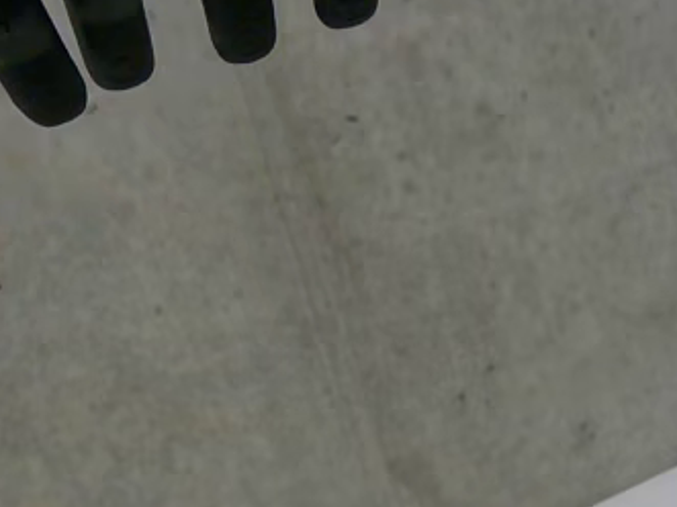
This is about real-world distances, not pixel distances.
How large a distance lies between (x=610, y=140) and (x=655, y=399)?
26.5 centimetres

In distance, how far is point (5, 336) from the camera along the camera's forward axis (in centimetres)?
63.2

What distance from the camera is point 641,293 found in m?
0.794

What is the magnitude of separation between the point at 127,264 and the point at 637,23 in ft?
1.783

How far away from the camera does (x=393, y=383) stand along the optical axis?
0.718m

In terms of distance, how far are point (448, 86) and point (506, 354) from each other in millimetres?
254

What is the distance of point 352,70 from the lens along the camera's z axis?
2.362ft

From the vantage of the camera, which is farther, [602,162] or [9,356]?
[602,162]

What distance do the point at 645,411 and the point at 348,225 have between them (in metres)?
0.361

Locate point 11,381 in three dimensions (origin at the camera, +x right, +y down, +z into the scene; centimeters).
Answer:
(-25.7, 10.1, 63.2)

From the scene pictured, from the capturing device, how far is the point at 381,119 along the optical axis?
2.380ft

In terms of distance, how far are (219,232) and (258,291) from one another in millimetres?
60

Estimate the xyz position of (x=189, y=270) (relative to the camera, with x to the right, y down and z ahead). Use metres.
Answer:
(-0.123, 0.015, 0.673)

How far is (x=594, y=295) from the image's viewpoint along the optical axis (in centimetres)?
77.9

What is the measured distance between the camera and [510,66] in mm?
763

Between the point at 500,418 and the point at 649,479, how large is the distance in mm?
183

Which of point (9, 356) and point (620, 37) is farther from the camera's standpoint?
point (620, 37)

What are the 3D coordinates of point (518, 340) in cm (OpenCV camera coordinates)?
(17.1, 8.3, 75.5)

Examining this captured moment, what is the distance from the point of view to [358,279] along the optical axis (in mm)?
714

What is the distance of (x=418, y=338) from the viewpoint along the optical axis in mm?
727
